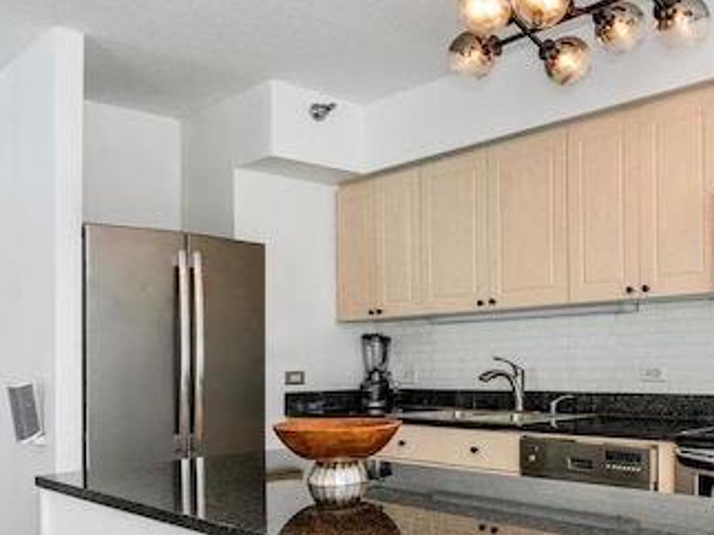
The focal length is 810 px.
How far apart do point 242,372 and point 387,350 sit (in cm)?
118

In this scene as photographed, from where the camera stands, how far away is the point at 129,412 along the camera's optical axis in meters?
3.70

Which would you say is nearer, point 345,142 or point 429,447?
point 429,447

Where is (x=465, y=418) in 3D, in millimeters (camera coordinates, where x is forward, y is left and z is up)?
(4034, -548, -765)

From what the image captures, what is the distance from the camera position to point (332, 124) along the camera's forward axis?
4586 mm

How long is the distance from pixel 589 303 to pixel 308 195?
6.38ft

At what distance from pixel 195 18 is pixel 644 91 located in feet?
6.18

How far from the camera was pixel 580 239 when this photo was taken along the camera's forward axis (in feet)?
11.6

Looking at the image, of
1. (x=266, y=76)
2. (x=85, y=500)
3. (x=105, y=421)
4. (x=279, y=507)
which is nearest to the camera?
(x=279, y=507)

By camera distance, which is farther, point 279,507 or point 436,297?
point 436,297

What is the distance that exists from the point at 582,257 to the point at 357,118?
175cm

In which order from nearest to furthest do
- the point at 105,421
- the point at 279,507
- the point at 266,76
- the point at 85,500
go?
the point at 279,507, the point at 85,500, the point at 105,421, the point at 266,76

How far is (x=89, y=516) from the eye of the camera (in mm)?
2088

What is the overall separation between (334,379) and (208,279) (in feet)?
3.84

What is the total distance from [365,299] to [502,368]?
0.90 metres

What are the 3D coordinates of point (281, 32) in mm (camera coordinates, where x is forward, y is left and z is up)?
(3736, 310, 1016)

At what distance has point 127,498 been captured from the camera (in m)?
1.79

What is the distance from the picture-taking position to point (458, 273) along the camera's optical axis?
13.6 ft

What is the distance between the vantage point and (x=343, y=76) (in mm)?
4260

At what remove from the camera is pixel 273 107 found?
4.33 meters

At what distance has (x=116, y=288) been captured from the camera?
3743 millimetres

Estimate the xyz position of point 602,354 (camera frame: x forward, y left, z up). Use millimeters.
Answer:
(3788, -1181, -419)

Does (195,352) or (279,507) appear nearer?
(279,507)
